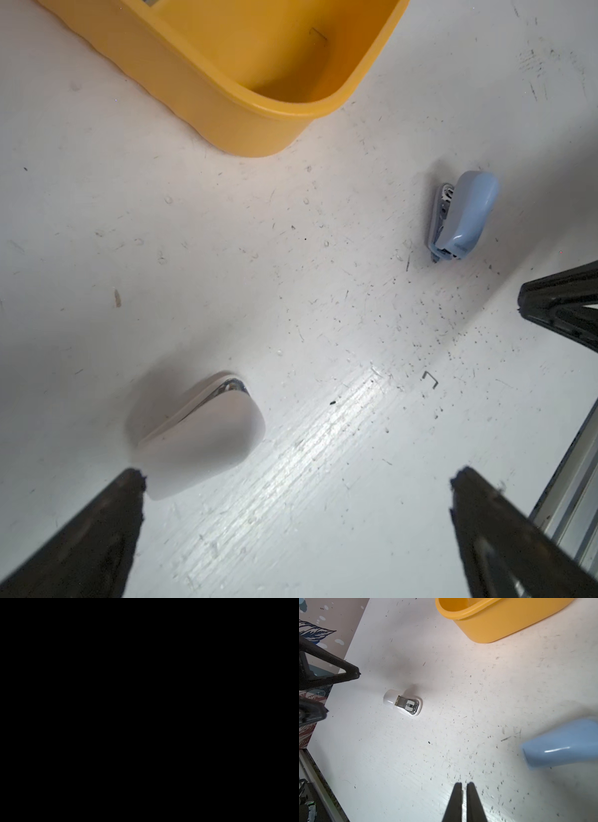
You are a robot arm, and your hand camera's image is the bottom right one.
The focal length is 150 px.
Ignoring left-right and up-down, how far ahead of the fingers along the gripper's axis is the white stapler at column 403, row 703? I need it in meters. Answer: 0.162m.
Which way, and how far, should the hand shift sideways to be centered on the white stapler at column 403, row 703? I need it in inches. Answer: 3.9in left.
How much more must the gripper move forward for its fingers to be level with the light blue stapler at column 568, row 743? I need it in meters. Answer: 0.014m.
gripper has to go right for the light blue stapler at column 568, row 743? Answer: Yes.
